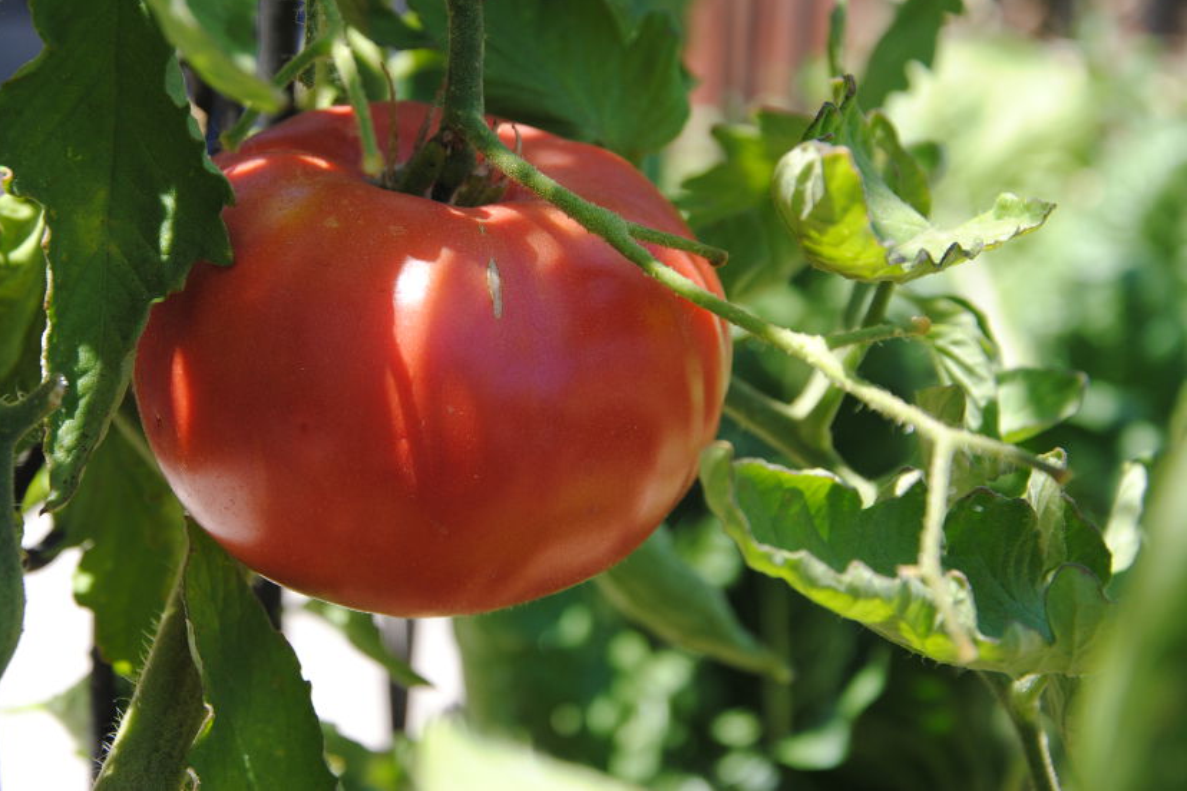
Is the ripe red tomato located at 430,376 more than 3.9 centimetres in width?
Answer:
yes
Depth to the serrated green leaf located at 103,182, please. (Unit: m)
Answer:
0.354 metres
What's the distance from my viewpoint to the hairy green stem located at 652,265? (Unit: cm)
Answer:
35.0 centimetres
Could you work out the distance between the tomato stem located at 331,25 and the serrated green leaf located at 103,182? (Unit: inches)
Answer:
1.7 inches
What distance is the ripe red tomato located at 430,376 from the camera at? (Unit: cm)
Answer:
35.5 centimetres
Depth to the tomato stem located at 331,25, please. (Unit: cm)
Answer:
35.1 centimetres
